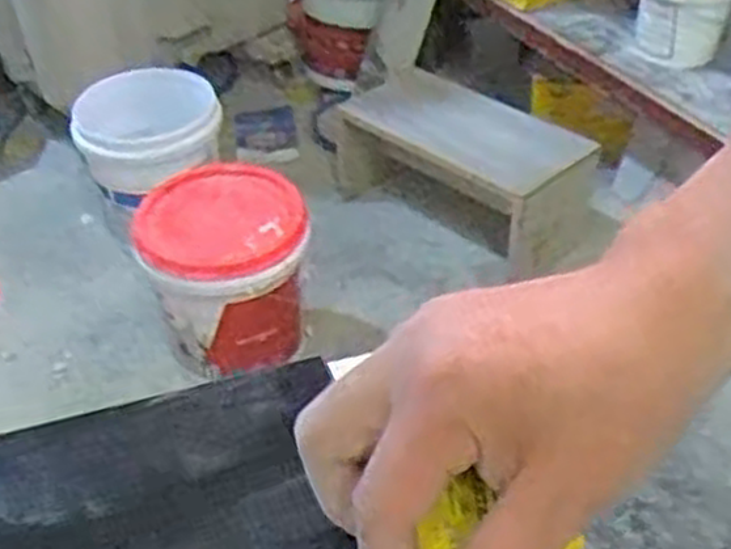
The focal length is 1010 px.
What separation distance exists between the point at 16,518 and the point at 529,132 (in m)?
1.774

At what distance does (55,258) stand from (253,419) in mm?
1647

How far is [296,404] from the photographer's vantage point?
16.06 inches

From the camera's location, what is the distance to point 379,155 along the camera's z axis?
191.0cm

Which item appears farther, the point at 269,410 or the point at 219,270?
the point at 219,270

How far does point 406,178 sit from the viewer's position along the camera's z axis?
6.406 feet

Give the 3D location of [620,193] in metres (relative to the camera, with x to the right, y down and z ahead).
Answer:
(0.501, -0.158, 2.045)

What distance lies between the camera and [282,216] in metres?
1.583

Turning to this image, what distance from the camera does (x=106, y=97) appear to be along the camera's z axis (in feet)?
5.982

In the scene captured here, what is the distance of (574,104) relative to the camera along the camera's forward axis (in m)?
2.060

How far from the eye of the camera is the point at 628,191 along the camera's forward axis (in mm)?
2058

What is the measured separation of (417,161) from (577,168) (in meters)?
0.295

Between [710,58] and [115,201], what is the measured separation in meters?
1.097

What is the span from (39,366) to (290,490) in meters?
1.552

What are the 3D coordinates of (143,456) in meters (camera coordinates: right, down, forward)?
(-0.085, 0.070, 0.381)

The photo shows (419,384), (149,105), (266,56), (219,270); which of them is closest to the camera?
(419,384)

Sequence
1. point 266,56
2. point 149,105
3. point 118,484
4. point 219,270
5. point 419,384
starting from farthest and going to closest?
point 266,56 > point 149,105 > point 219,270 > point 118,484 > point 419,384

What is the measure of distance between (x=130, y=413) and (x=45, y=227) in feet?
5.659

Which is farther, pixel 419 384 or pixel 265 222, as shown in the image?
pixel 265 222

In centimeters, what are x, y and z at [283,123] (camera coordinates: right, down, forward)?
(-19.9, -36.0, 245.9)

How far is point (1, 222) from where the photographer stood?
207.3 cm

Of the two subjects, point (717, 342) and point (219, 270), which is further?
point (219, 270)

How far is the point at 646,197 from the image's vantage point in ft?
6.850
